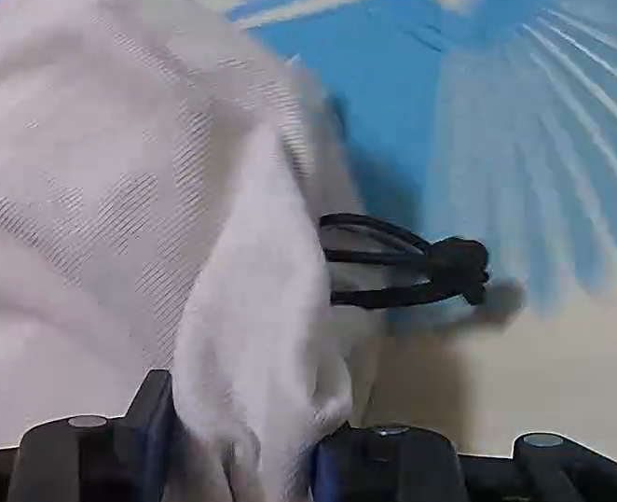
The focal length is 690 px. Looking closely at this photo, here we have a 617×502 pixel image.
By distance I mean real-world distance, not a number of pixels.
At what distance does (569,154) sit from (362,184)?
65mm

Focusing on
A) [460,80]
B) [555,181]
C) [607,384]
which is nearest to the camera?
[607,384]

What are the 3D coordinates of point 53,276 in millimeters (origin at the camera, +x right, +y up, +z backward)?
(-53, -6, -139)

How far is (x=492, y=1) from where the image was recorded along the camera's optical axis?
0.22 meters

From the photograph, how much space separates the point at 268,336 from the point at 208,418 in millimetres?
18

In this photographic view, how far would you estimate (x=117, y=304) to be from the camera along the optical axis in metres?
0.14

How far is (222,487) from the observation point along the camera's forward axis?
0.371 feet

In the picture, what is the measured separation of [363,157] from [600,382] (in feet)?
0.34

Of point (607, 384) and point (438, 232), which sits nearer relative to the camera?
point (607, 384)

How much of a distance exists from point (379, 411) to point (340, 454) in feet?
0.26

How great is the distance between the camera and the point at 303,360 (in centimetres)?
11.7

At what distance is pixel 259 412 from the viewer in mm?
116

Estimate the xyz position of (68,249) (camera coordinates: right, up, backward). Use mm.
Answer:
(-50, 0, -139)

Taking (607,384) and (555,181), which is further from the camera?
(555,181)

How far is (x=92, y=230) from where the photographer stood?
5.45 inches

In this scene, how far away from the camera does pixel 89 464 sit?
0.09 meters

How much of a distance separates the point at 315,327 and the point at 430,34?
0.15 metres

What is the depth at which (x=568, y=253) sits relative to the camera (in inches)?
6.60

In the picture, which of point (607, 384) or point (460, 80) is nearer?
point (607, 384)

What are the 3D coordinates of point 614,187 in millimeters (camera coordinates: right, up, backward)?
(79, 16, -168)

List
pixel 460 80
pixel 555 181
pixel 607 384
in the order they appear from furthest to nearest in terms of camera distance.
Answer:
pixel 460 80
pixel 555 181
pixel 607 384

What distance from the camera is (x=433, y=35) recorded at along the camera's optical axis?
9.00 inches
